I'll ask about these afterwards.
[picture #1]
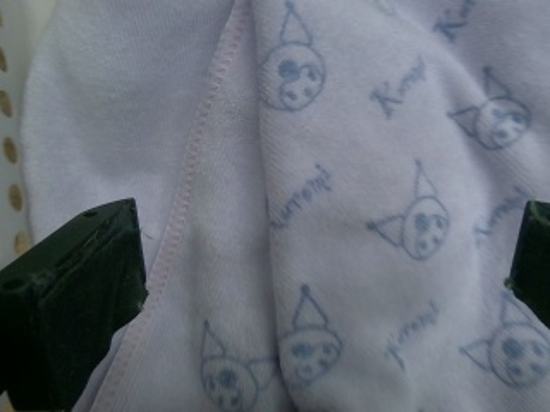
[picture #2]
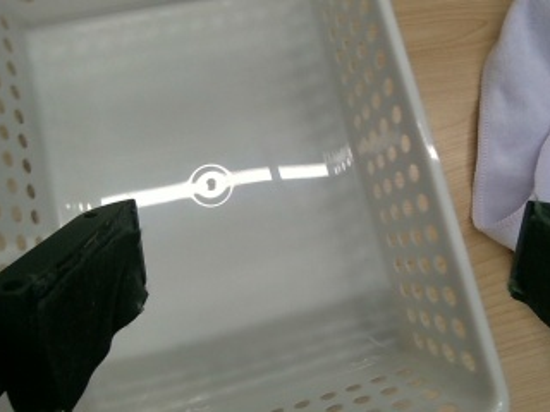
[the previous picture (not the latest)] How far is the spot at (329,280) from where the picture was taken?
0.137 metres
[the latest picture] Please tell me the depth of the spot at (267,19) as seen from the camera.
0.257 metres
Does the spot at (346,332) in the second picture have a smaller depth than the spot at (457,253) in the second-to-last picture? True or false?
False
